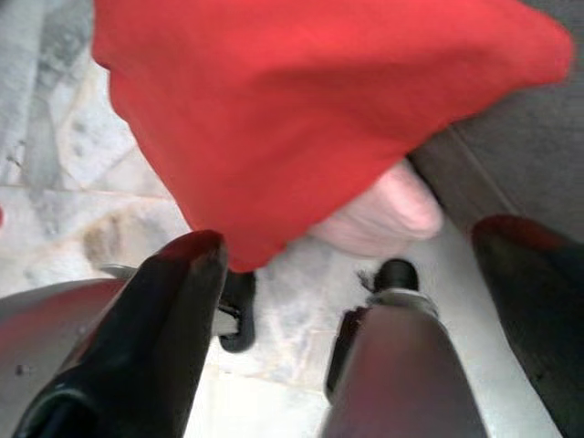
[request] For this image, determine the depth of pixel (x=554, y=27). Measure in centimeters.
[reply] 18.4 centimeters
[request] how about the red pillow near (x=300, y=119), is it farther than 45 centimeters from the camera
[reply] no
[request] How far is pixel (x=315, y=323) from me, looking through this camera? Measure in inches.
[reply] 25.8 inches
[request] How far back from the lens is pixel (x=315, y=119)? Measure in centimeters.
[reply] 22.9 centimeters
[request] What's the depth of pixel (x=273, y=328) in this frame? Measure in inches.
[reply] 26.5 inches
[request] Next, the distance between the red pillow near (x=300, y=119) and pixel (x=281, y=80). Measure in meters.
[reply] 0.029 meters
